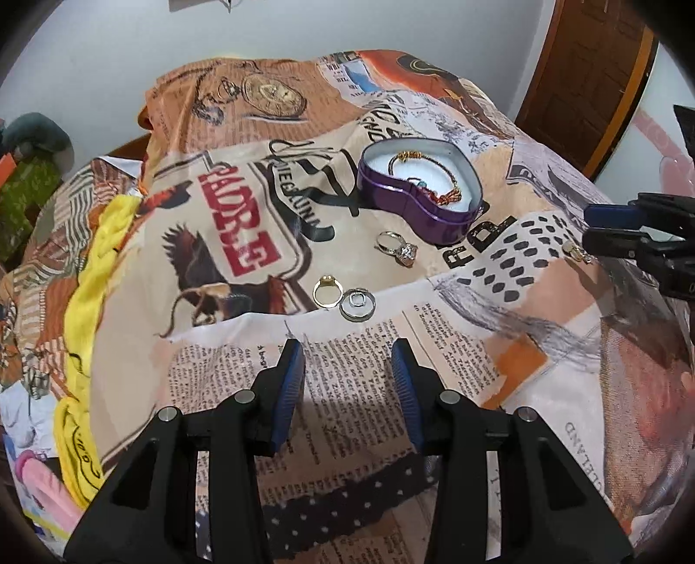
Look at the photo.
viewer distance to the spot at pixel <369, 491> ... 9.6 cm
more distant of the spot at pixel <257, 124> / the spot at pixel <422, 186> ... The spot at pixel <257, 124>
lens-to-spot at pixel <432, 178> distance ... 19.9 cm
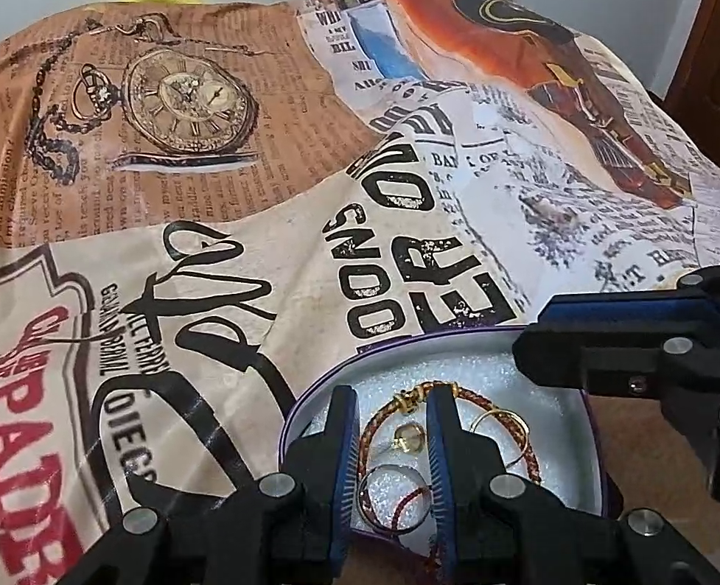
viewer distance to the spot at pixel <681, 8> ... 133.6 cm
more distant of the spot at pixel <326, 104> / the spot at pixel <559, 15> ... The spot at pixel <559, 15>
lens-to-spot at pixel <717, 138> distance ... 143.5 cm
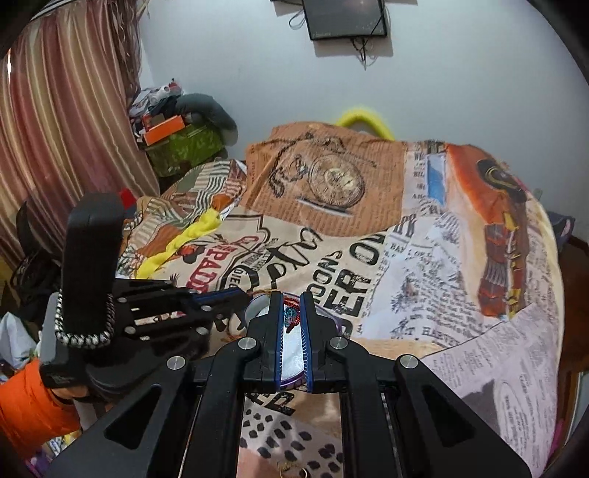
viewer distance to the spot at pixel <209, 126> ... 143.7 cm
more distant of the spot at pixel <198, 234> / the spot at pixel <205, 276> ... The spot at pixel <198, 234>
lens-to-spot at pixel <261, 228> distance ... 47.3 cm
